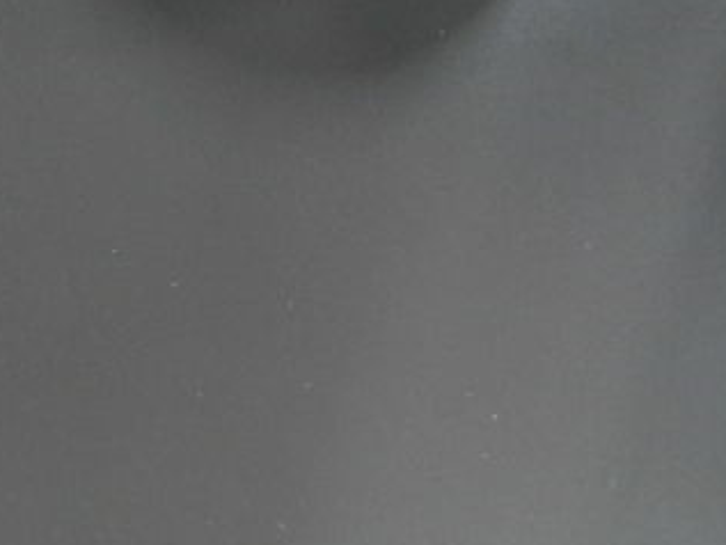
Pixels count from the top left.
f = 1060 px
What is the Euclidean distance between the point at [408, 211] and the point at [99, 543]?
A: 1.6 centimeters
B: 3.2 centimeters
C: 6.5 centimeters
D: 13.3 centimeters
D
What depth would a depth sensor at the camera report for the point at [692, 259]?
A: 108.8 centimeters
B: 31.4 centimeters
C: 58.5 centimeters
B
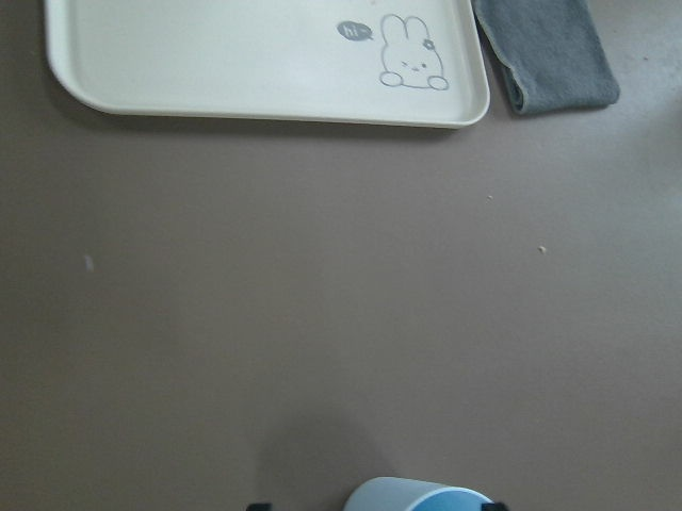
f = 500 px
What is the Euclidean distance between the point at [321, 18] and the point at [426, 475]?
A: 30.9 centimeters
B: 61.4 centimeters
A
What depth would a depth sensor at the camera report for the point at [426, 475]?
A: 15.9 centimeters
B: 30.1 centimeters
B
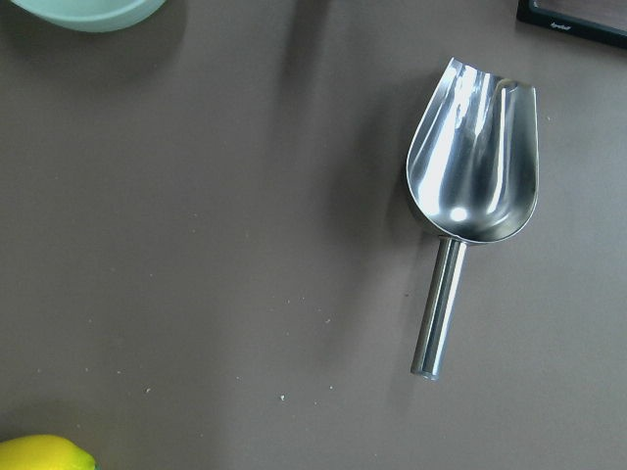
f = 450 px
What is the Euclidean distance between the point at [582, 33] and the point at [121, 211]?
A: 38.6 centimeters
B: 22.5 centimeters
A
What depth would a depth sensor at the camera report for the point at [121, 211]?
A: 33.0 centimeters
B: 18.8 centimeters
A
